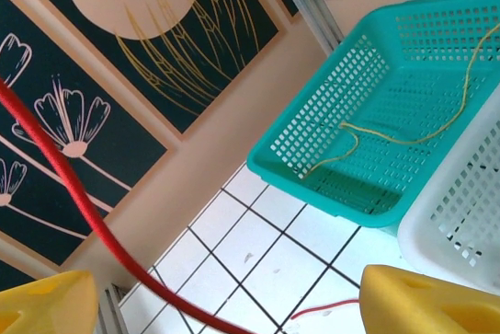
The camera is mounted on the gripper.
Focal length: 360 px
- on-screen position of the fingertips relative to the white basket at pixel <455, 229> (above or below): below
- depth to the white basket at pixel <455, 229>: 33.9 centimetres
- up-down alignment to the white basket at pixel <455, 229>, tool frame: 14.3 centimetres down
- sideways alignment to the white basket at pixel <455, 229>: 22.1 centimetres right
